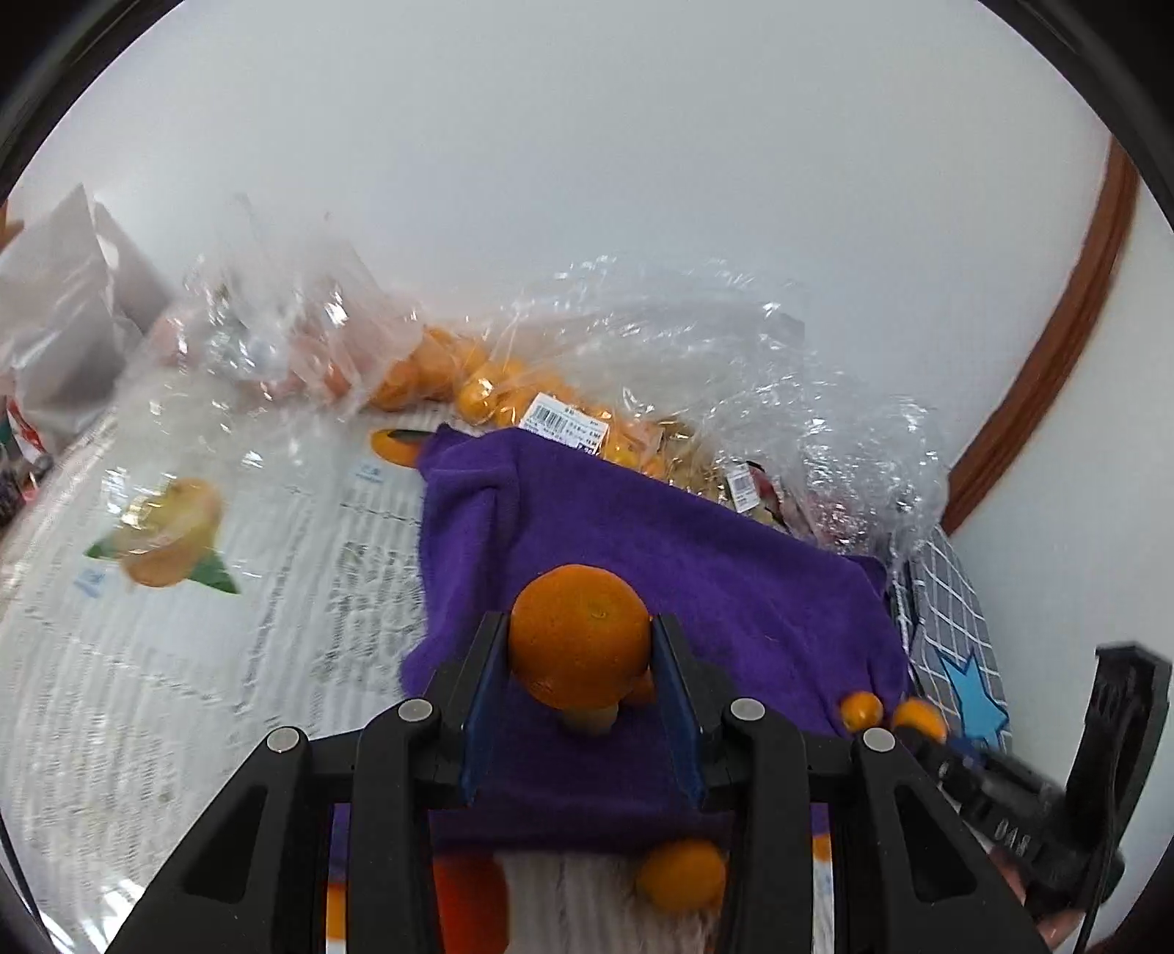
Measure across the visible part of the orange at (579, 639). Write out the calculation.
True span ≈ 3.8 cm
Endpoints: (578, 564), (581, 708)
Apparent span = √((581 − 578)² + (708 − 564)²) = 144 px
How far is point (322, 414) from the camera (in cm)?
21.6
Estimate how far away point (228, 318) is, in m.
0.172
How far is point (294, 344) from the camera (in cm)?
20.0
